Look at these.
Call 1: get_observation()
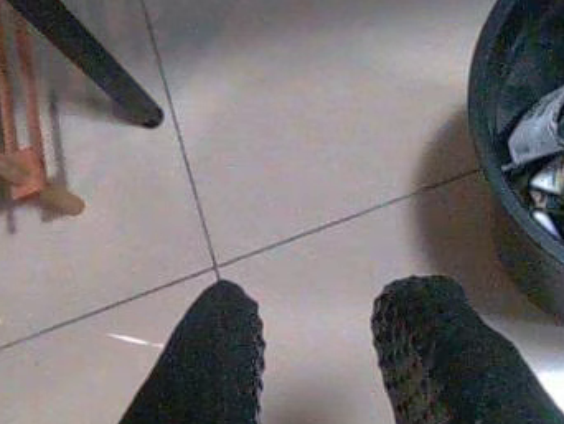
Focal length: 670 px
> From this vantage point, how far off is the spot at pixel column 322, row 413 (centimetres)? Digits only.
60.7
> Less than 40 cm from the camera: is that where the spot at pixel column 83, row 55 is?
No.
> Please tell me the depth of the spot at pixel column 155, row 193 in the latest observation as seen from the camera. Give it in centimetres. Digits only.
70.7
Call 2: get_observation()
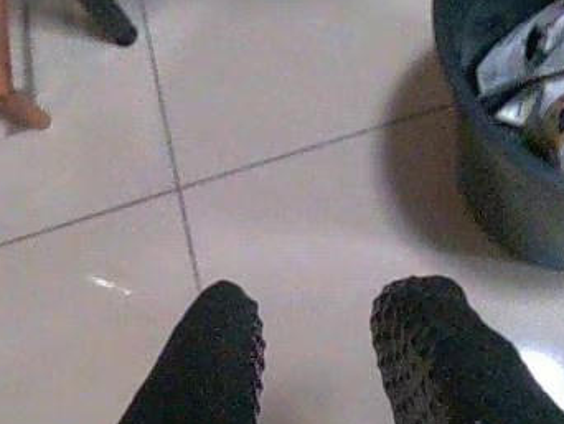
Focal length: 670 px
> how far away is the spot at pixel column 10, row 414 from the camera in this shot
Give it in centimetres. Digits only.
63.9
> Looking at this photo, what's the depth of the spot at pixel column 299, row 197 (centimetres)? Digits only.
64.5
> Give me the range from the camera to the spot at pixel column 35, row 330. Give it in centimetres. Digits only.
65.7
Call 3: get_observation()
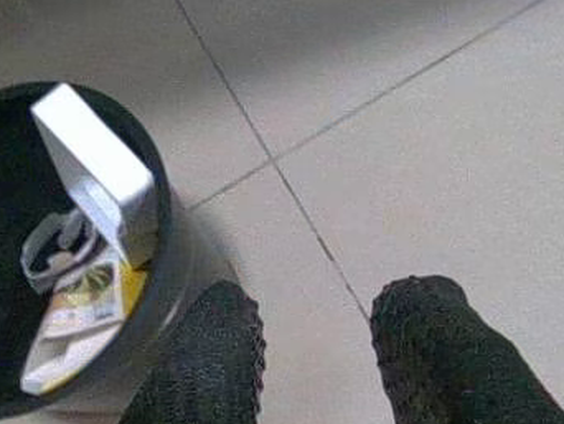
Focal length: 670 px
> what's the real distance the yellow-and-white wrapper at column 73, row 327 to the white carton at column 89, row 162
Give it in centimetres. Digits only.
14.1
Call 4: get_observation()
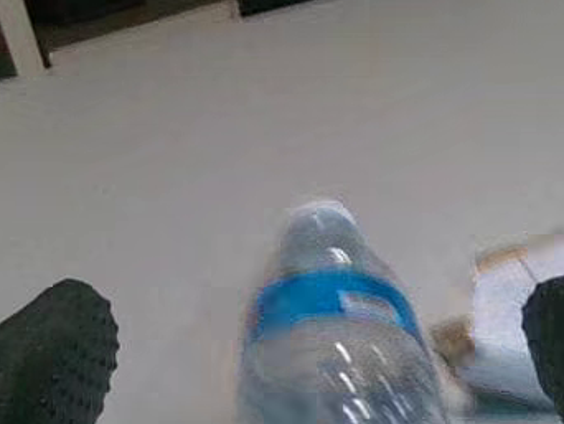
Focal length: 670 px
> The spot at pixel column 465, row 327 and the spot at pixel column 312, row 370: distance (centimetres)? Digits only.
8.3
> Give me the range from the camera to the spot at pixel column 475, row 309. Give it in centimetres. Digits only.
21.7
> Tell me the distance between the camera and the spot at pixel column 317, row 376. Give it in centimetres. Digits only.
15.8
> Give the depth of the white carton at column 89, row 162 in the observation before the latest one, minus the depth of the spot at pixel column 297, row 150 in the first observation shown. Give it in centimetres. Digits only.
-21.4
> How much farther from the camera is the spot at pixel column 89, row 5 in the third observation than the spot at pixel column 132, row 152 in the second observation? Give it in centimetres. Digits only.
19.0
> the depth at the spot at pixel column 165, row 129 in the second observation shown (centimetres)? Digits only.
69.0
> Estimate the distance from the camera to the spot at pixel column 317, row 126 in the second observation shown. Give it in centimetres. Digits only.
66.0
